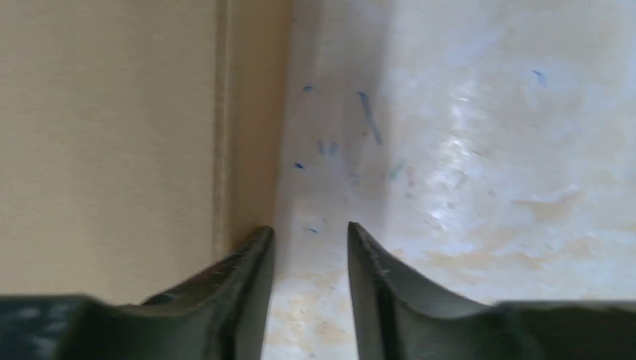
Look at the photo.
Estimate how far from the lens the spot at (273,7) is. 0.137 meters
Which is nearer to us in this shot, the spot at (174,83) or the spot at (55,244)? The spot at (174,83)
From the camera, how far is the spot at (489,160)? 0.148 meters
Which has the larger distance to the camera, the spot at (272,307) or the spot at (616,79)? The spot at (272,307)
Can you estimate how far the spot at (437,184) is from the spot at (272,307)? 0.113 meters
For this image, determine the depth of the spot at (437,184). 0.156 meters
